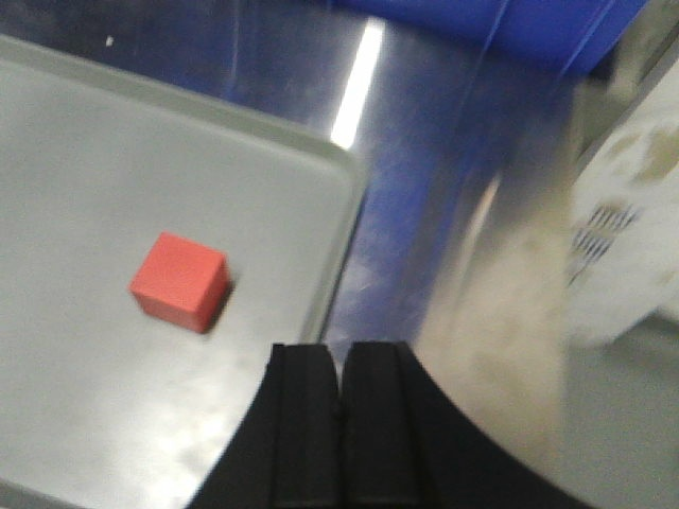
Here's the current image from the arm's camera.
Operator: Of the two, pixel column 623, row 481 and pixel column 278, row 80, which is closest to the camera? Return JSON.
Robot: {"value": "pixel column 278, row 80"}
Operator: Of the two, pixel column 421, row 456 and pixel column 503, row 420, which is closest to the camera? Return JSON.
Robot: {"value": "pixel column 421, row 456"}
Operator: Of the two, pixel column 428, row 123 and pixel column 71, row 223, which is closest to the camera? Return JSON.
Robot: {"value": "pixel column 71, row 223"}
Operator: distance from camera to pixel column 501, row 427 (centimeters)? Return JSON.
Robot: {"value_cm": 28.4}
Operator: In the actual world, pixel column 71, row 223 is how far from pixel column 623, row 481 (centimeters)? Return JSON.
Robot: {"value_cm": 110.4}
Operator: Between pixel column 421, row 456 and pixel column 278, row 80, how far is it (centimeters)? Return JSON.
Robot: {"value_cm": 36.1}
